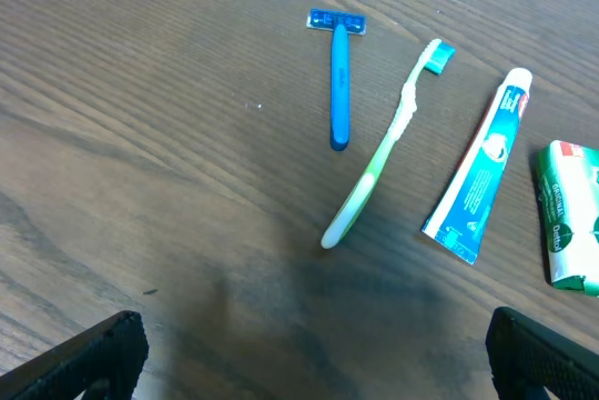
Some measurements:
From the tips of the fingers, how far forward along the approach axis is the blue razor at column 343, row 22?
21.6 cm
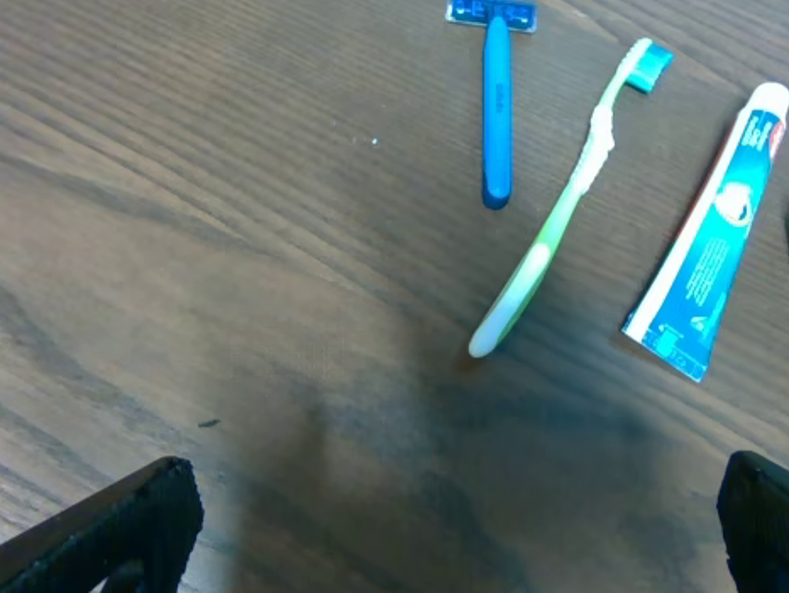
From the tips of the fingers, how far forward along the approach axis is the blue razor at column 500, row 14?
21.6 cm
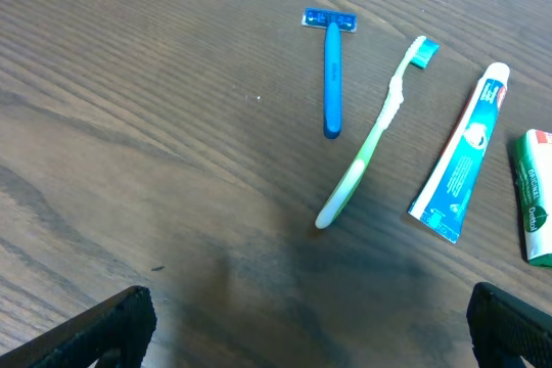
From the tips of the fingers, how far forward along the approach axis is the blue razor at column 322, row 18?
21.5 cm
